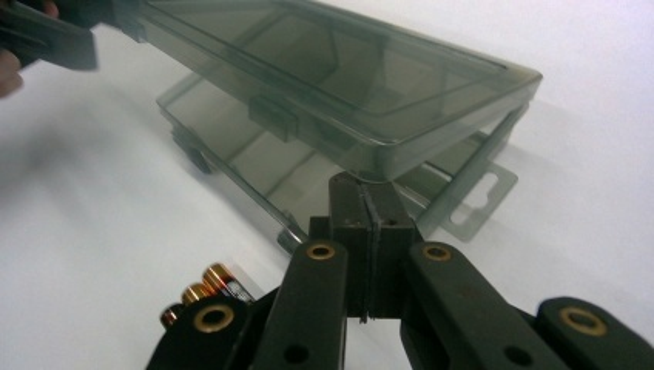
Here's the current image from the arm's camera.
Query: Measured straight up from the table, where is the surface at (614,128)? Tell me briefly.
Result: It's 0.0 centimeters up.
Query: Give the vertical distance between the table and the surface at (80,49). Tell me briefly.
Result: Its height is 9.5 centimeters.
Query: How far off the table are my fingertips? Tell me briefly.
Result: The drop is 7.8 centimeters.
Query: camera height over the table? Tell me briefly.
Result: It's 17.5 centimeters up.
